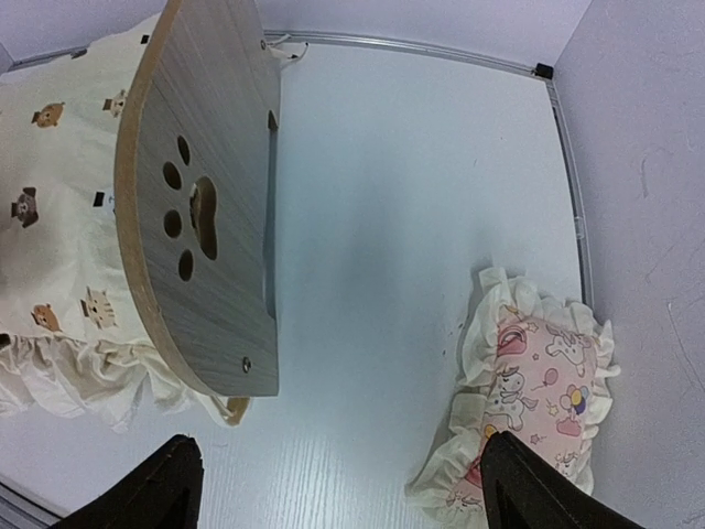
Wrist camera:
### the depth at the headboard at pixel <215, 220>, in centimeters? Number only.
23.6

### Along the viewing direction, how far away is point <371, 141>, in centimeters? Number only.
45.2

### Estimate the camera's range to point <544, 77>. Answer in centimeters. Number only.
53.2

### point <548, 99> further than 30 cm from cam
Yes

### Compare the depth of point <411, 17> and point <335, 494>. Which is farther?
point <411, 17>

### Compute the norm of the vector from point <335, 494> to the headboard at pixel <215, 220>. Answer in centimeters. Number only.
27.3

### Does point <506, 122> fall at a range of less than 87 cm from the camera?
Yes

### Let me know the depth of point <397, 61>. Answer in centimeters. Number only.
50.7

